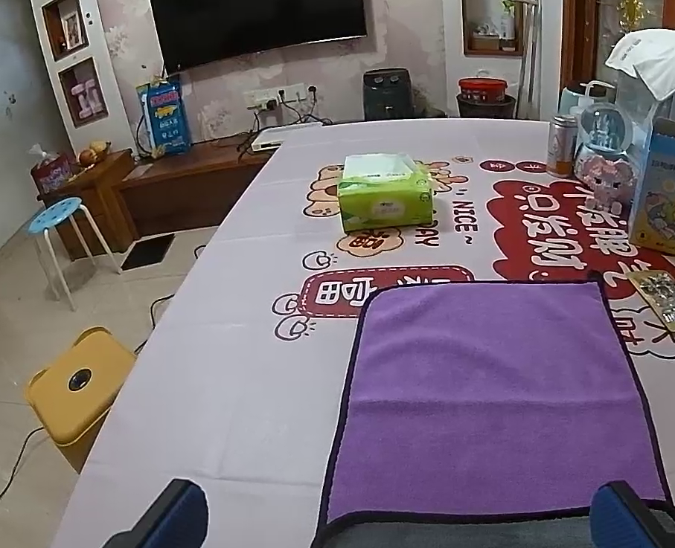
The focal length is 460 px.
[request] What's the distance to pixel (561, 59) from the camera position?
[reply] Roughly 60.5 inches
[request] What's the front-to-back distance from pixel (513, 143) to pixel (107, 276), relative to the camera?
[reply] Roughly 53.7 inches
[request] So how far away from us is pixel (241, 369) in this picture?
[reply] Roughly 19.3 inches
